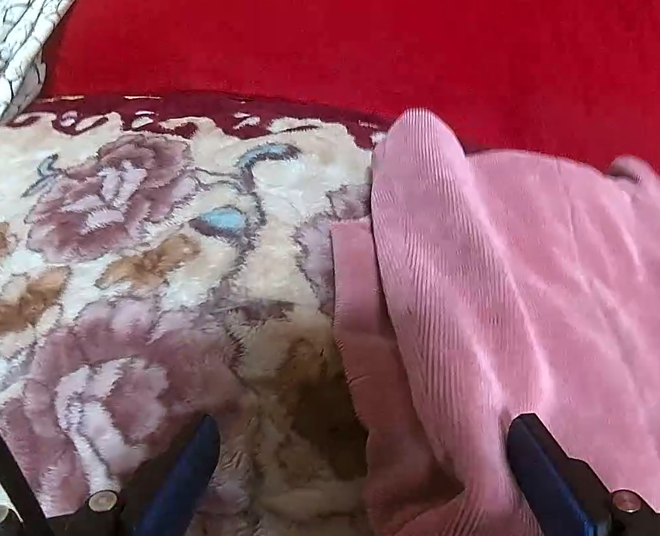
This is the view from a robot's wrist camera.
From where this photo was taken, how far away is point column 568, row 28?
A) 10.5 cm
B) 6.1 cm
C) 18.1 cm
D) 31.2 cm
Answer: D
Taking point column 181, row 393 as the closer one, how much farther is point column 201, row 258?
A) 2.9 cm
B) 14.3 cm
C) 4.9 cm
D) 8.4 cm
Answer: C
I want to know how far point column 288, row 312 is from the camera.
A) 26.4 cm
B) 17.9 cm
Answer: B
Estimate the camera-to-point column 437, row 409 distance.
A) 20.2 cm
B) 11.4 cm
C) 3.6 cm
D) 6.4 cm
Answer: B
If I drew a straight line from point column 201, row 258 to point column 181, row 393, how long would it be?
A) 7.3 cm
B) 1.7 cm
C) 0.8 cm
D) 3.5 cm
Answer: A
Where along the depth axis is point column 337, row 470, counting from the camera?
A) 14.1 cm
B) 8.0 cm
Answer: A
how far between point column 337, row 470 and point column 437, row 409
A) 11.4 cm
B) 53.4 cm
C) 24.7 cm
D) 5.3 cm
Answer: D
